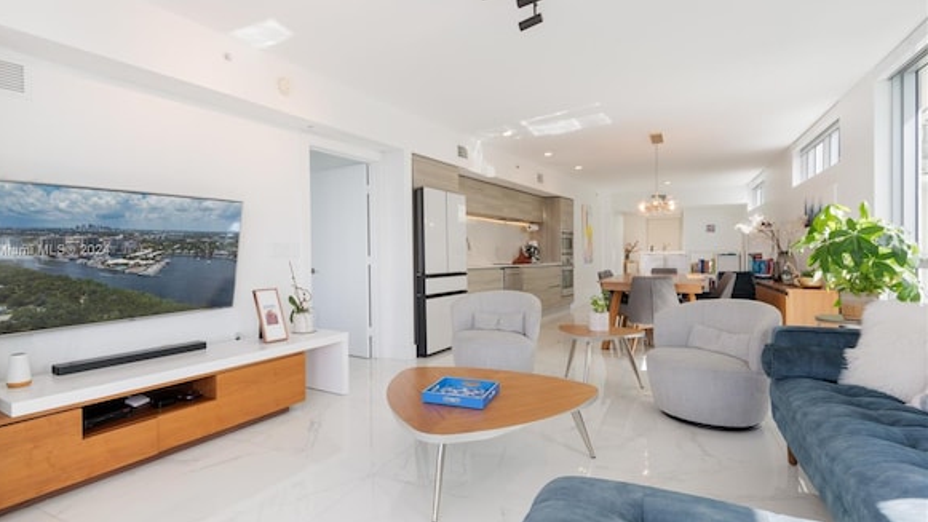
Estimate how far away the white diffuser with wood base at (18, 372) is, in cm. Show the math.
Opposite edges: (18, 352), (18, 388)
Actual size ~ 18.1 cm
Apparent size = 388 - 352 = 36 px
Focal length ~ 490 px
Distance = focal length * actual size / apparent size = 490 * 18.1 / 36 = 246.4 cm
